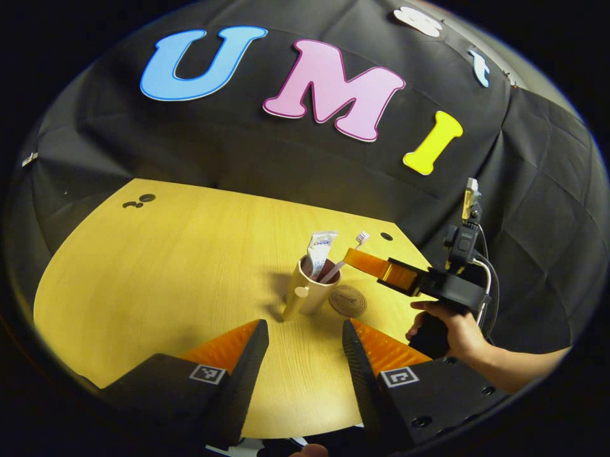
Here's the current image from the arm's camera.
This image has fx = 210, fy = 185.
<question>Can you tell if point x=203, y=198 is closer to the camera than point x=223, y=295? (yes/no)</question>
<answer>no</answer>
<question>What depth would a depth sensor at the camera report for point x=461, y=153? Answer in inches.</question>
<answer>23.7 inches</answer>
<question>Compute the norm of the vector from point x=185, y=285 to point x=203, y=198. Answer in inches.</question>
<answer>14.4 inches</answer>
